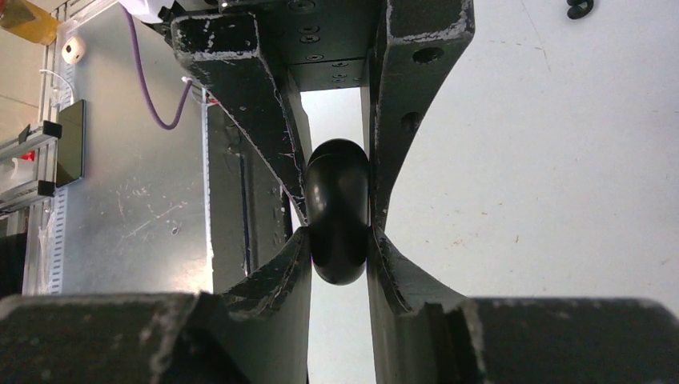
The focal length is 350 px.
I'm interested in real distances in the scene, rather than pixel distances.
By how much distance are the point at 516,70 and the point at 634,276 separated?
21.7cm

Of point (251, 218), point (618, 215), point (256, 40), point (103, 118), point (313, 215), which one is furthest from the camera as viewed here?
point (103, 118)

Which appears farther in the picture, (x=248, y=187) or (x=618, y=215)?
(x=248, y=187)

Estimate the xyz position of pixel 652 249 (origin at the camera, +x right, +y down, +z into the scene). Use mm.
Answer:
(256, 46, 282)

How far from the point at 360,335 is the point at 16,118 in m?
0.90

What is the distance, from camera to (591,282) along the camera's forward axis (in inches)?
11.59

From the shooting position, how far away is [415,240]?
36.2cm

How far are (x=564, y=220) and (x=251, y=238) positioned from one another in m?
0.35

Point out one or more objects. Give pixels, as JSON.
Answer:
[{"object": "purple cable", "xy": [146, 94]}]

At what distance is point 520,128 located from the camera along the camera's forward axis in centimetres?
33.9

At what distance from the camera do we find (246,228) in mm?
449

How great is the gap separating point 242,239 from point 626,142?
42.1cm

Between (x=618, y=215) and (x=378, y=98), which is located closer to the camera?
(x=378, y=98)

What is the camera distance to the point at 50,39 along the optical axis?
740 mm

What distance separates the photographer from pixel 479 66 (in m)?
0.37

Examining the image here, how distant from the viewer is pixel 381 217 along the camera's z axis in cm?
15.8

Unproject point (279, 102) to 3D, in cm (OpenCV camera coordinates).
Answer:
(-1.9, -2.8, 10.5)

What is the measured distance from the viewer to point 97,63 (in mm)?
664
